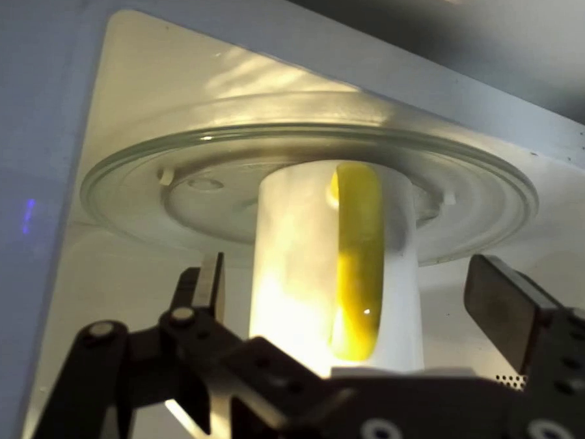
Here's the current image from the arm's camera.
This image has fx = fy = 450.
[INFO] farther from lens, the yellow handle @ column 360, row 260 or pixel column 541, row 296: The yellow handle @ column 360, row 260.
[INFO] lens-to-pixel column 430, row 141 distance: 184 millimeters.
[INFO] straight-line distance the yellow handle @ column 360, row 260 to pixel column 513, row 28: 123 millimeters.
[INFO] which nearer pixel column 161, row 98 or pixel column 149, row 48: Pixel column 149, row 48.
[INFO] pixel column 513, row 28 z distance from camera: 197 millimeters.
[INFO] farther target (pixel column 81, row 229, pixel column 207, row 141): Pixel column 81, row 229.
